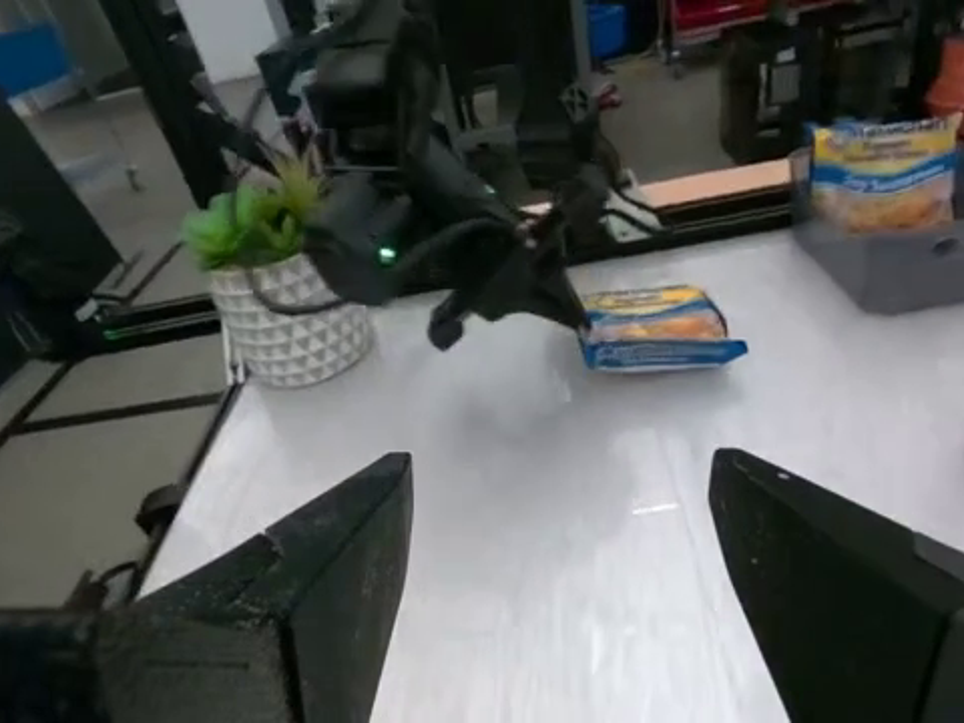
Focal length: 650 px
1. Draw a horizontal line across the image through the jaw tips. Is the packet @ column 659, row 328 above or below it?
above
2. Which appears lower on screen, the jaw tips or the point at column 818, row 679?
the point at column 818, row 679
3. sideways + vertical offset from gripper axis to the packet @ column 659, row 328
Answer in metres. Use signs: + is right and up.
(0.116, -0.096)
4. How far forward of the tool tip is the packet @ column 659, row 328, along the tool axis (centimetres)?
38.9
